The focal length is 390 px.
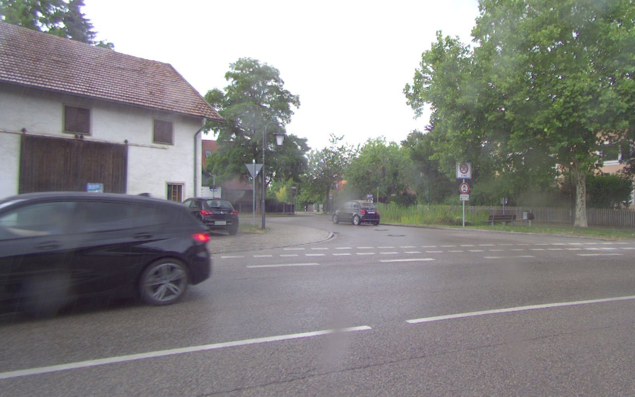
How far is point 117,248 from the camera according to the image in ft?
16.7

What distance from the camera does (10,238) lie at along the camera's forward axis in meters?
4.48

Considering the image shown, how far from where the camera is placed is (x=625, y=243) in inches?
492

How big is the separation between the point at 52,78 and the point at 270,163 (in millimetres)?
22397

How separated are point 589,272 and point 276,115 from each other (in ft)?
128

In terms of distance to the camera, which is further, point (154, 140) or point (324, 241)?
point (154, 140)

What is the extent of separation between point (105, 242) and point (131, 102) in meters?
13.8

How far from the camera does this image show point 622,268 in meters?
7.98

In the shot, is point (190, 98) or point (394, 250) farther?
point (190, 98)

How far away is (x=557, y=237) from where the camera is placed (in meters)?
13.9

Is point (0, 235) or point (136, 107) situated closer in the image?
point (0, 235)

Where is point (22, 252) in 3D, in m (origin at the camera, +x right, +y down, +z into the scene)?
(-3.12, 0.55, 4.42)

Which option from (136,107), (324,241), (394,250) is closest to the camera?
(394,250)

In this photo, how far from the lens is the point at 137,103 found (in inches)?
672

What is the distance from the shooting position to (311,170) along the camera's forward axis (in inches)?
1880

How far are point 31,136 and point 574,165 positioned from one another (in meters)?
22.0

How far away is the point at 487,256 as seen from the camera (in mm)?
9406

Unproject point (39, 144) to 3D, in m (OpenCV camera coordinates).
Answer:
(-10.41, -1.97, 15.54)

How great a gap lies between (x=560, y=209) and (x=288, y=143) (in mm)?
24651

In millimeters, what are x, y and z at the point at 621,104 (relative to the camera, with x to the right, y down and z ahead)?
(10574, -3150, 13018)

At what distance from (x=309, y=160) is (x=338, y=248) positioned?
3860cm

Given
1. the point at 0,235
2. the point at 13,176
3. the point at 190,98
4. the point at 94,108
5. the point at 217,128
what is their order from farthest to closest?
the point at 217,128 > the point at 190,98 > the point at 94,108 > the point at 13,176 > the point at 0,235

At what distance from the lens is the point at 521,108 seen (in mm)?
16140
